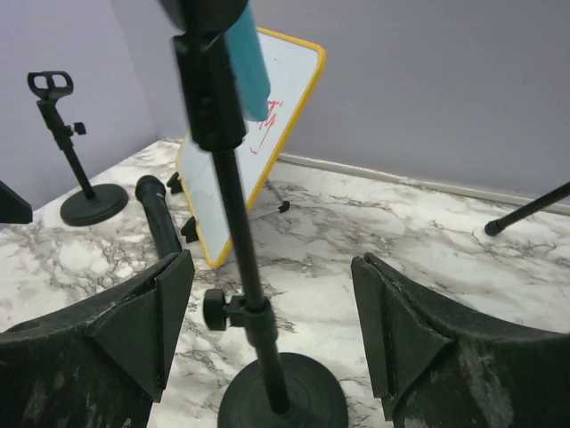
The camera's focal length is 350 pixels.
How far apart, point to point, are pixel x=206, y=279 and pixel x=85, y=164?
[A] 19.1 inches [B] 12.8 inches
A
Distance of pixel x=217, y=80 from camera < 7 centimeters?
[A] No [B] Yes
A
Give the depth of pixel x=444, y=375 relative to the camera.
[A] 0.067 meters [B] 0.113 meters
A
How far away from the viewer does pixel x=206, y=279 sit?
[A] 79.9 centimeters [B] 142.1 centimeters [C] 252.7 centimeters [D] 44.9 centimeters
D
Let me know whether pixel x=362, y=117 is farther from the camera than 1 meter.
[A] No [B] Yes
A
